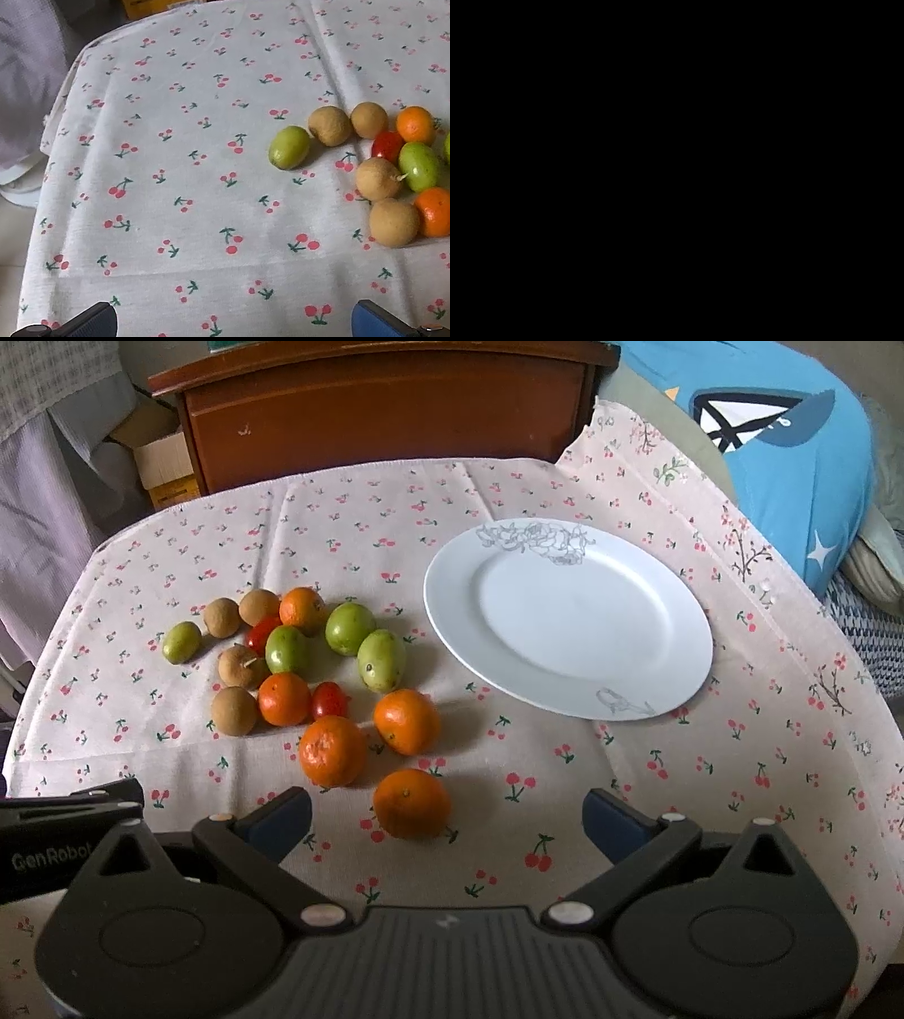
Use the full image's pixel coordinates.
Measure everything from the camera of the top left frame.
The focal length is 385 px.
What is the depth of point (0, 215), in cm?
71.9
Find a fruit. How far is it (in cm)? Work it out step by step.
Position in the image: (394, 223)
Edge pixels: (395, 198), (395, 248)
Size in the image = 248 - 198 = 50 px
Real size ≈ 2.8 cm
Depth = focal length × real size / size in the image = 385 × 2.8 / 50 = 21.6 cm
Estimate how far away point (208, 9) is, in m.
0.387
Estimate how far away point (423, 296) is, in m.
0.195
